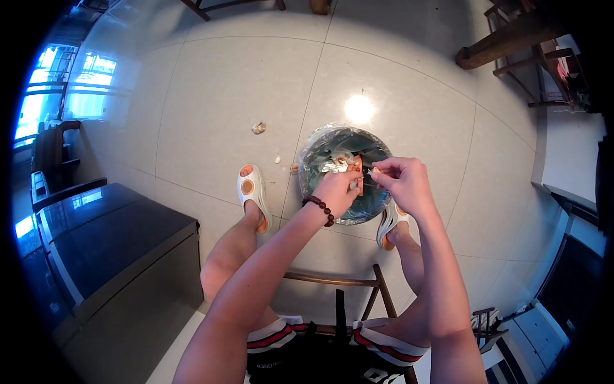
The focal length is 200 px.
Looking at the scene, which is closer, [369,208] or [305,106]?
[369,208]

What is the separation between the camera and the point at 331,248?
0.855m

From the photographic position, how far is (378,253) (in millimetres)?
837

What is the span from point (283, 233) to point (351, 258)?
66.1cm

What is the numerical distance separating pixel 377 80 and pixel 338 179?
60.0cm

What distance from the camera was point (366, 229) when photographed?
2.699 ft

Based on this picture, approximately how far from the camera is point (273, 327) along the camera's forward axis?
13.37 inches

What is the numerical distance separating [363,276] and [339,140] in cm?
70.8

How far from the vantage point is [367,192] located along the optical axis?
2.124 ft

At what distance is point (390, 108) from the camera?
2.357 feet

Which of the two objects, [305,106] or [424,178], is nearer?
[424,178]

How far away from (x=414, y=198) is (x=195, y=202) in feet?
3.107

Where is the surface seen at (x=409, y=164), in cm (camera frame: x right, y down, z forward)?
(16.1, -3.8, 29.6)

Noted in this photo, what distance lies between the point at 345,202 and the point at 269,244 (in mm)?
155

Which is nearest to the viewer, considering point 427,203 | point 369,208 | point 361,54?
point 427,203

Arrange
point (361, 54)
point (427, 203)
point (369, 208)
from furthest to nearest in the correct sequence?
1. point (361, 54)
2. point (369, 208)
3. point (427, 203)

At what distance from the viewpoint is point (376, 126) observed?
0.738 meters

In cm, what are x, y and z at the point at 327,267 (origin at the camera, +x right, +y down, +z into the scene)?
(7.6, 37.8, 87.9)

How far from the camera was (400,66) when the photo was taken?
668 mm

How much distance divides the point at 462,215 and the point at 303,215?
0.871 m

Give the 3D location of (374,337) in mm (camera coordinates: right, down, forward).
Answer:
(153, 364, 356)

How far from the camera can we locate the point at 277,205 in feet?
2.713
